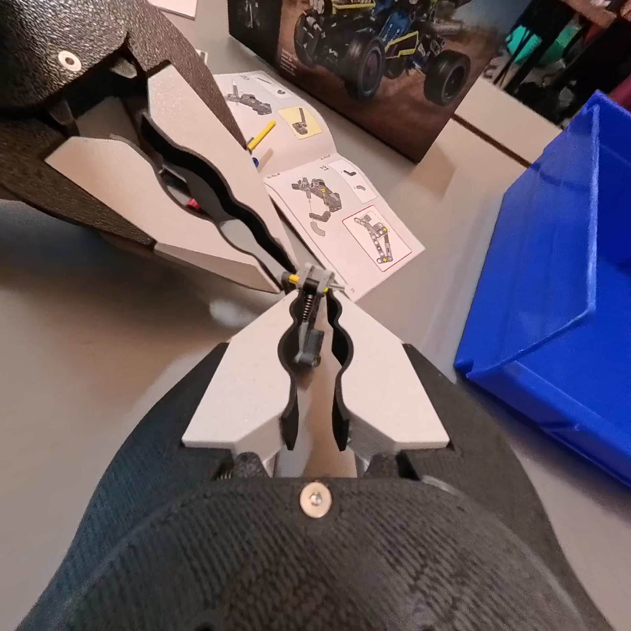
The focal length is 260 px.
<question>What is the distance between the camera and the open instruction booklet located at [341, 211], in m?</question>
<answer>0.240 meters</answer>
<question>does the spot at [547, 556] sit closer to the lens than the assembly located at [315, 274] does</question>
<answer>yes</answer>
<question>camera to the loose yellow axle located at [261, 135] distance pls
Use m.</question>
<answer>0.212 meters</answer>
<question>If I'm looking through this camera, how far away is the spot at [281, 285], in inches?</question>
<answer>6.0 inches</answer>
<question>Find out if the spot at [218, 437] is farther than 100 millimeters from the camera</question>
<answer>no</answer>
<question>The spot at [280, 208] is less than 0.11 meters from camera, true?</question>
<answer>no</answer>
